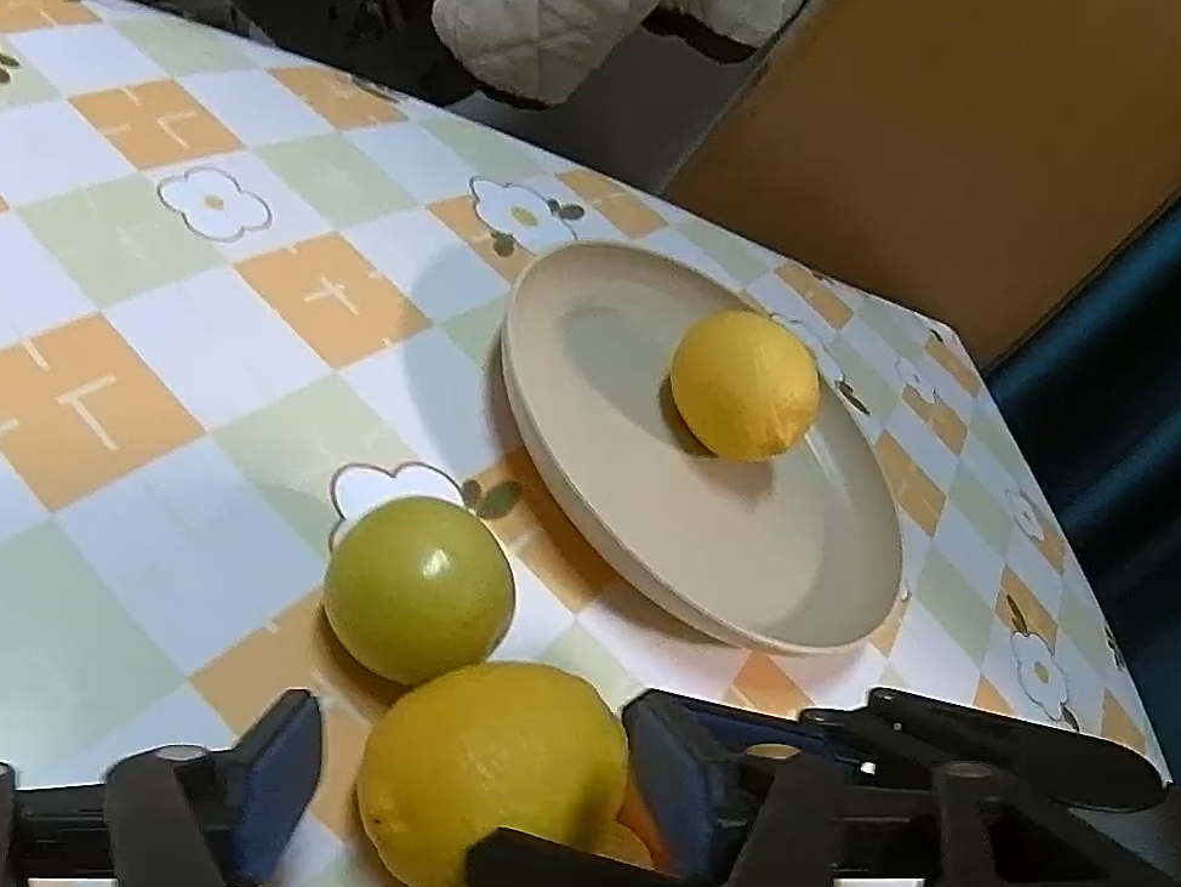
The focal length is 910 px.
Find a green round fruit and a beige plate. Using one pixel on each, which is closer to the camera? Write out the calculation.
Green round fruit: at (417, 595), depth ≈ 21.0 cm
Beige plate: at (781, 556), depth ≈ 34.9 cm
Depths: 21.0 < 34.9
Closer to the camera: green round fruit
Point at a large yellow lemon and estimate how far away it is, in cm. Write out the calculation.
Position in the image: (747, 392)
Opposite edges: (689, 329), (798, 439)
Size in pixels = √((798 − 689)² + (439 − 329)²) = 155 px
True size ≈ 6.0 cm
Distance from the camera = focal length × true size ÷ size in pixels = 910 × 6.0 ÷ 155 = 35.2 cm
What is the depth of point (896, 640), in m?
0.364
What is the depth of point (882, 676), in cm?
34.5
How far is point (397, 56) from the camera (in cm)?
98.1
